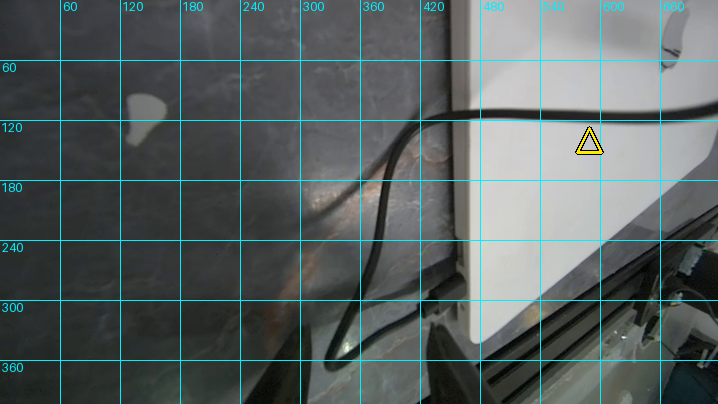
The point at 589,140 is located 12.9 cm from the end effector's fingertips.
